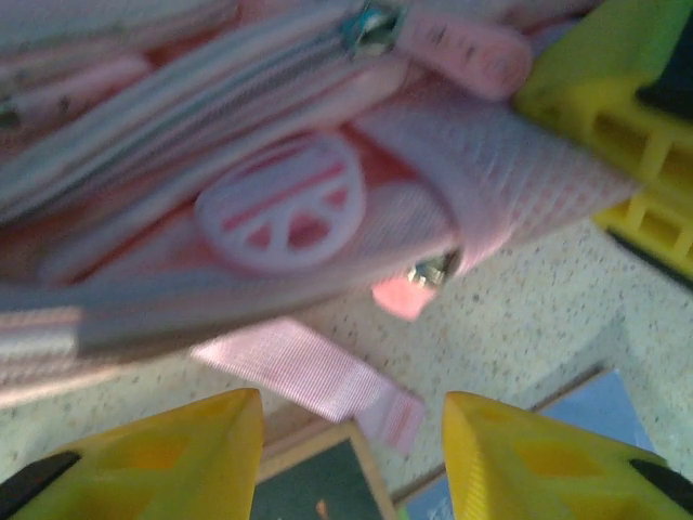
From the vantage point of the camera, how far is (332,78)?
0.324 ft

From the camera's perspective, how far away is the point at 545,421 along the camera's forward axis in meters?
0.074

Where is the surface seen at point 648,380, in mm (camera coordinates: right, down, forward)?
(176, 71, 243)

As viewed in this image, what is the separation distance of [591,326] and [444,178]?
0.204 metres

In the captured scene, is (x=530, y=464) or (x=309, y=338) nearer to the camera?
(x=530, y=464)

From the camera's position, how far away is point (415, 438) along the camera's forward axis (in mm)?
199

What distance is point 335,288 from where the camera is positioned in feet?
0.257

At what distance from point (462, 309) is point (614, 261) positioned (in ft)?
0.361

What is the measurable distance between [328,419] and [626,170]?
0.492 ft

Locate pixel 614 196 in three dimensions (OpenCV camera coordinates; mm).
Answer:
(51, -12, 80)

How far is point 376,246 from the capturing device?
0.080m

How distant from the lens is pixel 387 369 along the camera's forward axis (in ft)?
0.662

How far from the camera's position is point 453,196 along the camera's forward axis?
0.082 m

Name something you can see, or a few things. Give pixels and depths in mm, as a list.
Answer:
- loose strap (314, 373): 185 mm

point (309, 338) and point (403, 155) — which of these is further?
point (309, 338)

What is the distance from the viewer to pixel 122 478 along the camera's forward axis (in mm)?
58

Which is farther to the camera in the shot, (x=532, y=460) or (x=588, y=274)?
(x=588, y=274)

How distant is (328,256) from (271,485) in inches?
4.87
